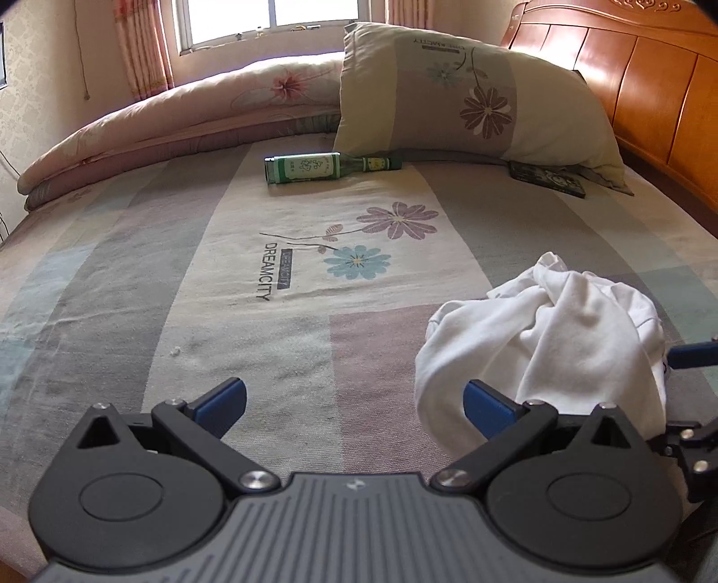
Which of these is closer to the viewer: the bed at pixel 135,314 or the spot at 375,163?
bed at pixel 135,314

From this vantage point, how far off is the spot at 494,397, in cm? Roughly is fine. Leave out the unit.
11

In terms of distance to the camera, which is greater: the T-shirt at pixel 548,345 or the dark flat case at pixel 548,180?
dark flat case

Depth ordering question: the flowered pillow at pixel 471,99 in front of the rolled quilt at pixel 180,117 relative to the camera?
Yes

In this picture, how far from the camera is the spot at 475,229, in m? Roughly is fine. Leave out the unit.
0.42

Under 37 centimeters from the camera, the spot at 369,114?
No

